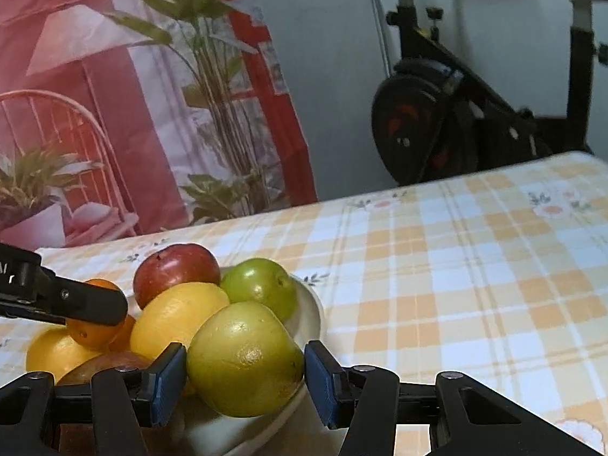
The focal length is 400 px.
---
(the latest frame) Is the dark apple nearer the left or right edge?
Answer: Left
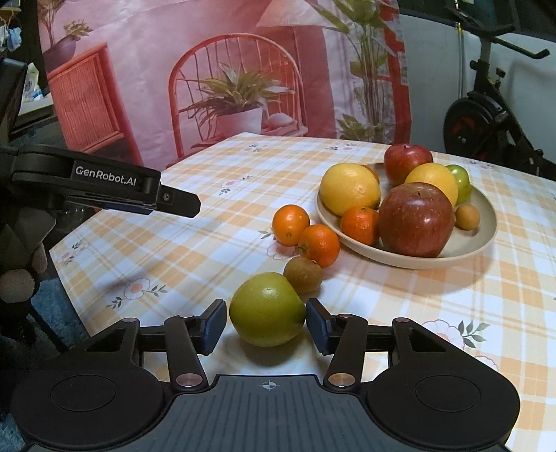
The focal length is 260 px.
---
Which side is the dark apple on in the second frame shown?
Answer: Right
